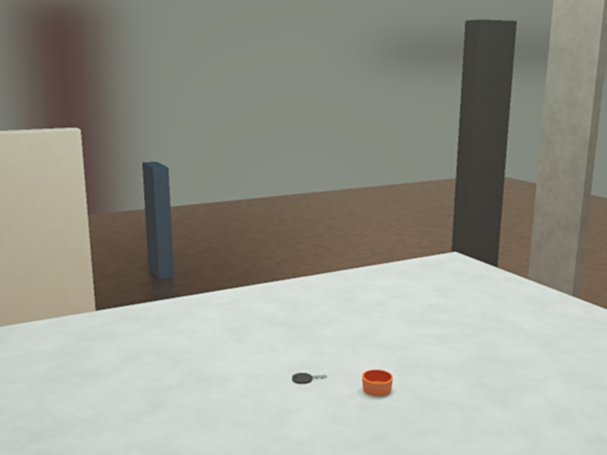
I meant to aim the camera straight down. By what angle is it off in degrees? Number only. 76
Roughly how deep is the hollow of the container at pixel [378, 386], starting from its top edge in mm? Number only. 15
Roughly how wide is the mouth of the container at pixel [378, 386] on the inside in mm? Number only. 35
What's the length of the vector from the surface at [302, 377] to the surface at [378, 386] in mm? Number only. 105
